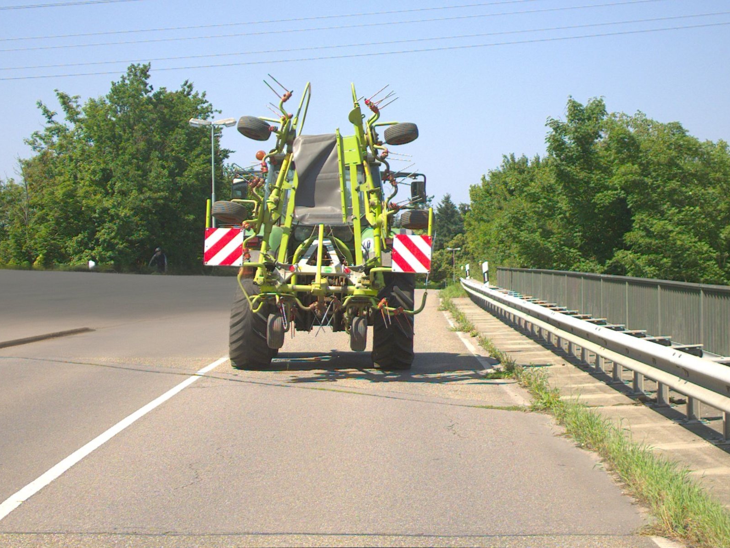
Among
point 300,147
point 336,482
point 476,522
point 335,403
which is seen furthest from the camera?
point 300,147

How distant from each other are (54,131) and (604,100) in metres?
41.4

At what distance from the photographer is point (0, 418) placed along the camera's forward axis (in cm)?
1403

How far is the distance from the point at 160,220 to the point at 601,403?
180 feet

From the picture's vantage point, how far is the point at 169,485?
10115 millimetres

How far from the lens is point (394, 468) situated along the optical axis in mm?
10881

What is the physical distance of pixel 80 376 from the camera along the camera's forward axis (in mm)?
18726

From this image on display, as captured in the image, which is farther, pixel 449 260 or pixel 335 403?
pixel 449 260

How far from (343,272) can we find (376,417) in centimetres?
346

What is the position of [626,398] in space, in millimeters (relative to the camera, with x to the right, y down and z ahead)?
(2524, 1196, 15123)

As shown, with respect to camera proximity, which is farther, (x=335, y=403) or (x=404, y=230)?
(x=404, y=230)

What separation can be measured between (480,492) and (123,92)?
64469 millimetres

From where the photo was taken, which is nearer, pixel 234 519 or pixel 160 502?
pixel 234 519

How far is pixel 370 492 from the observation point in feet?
32.1

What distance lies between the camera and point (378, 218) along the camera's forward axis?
57.3ft

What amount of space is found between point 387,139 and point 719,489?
29.1 feet

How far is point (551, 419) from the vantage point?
1406cm

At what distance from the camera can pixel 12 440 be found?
1258 centimetres

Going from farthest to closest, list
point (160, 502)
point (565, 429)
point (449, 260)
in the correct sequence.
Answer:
point (449, 260) → point (565, 429) → point (160, 502)

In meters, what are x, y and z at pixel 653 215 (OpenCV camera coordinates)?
(7.40, -1.48, 40.11)

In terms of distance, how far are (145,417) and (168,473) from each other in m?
3.41

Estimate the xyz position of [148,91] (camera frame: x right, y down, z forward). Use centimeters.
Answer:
(-985, -825, 7123)

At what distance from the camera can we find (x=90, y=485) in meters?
10.2
